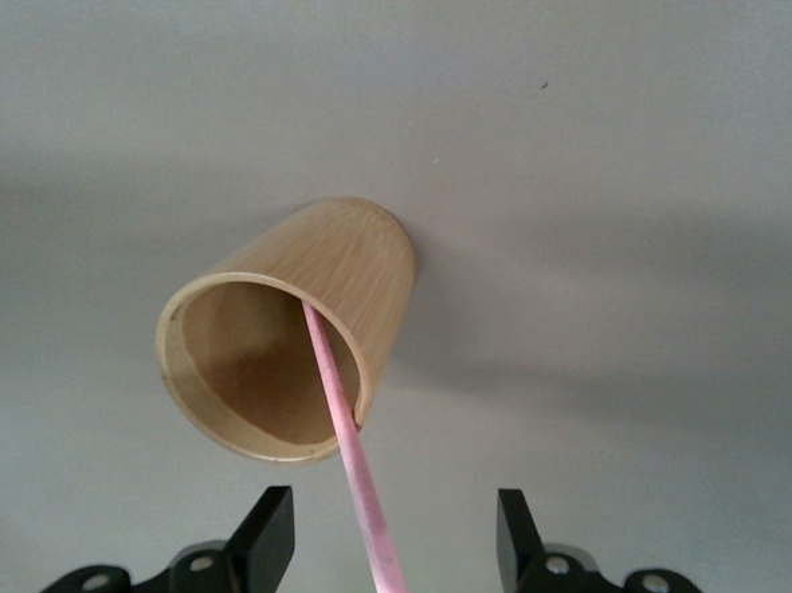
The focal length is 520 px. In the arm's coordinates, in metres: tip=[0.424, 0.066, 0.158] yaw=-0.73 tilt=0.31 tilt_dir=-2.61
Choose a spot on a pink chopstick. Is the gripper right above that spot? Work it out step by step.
Pink chopstick: at (351, 456)
Where the gripper would land: (438, 313)
Error right in the image: about -0.020 m
Error up in the image: about 0.005 m (measured in the arm's xy plane; from this camera angle, the point appears below the landing spot)
Image right, in the arm's axes = (cos(yaw), sin(yaw)) = (cos(-0.73), sin(-0.73)) = (0.745, -0.667)
Image up, in the arm's axes = (-sin(yaw), cos(yaw)) = (0.667, 0.745)
Move = error right * image right + error up * image up = -0.020 * (0.745, -0.667) + 0.005 * (0.667, 0.745) = (-0.012, 0.017) m
Goal = tip + move = (0.424, 0.066) + (-0.012, 0.017) = (0.412, 0.083) m
Length of the move = sqrt((-0.012)^2 + 0.017^2) = 0.021 m
Lined up (within 0.02 m)? 0.021 >= 0.02, so no
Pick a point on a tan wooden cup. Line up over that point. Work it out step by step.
Tan wooden cup: at (289, 330)
Where the gripper would land: (438, 313)
Error right in the image: about -0.072 m
Error up in the image: about 0.012 m (measured in the arm's xy plane; from this camera angle, the point appears below the landing spot)
Image right, in the arm's axes = (cos(yaw), sin(yaw)) = (cos(-0.73), sin(-0.73)) = (0.745, -0.667)
Image up, in the arm's axes = (-sin(yaw), cos(yaw)) = (0.667, 0.745)
Move = error right * image right + error up * image up = -0.072 * (0.745, -0.667) + 0.012 * (0.667, 0.745) = (-0.046, 0.057) m
Goal = tip + move = (0.424, 0.066) + (-0.046, 0.057) = (0.378, 0.123) m
Length of the move = sqrt((-0.046)^2 + 0.057^2) = 0.073 m
Lined up already (within 0.02 m)? 0.073 >= 0.02, so no
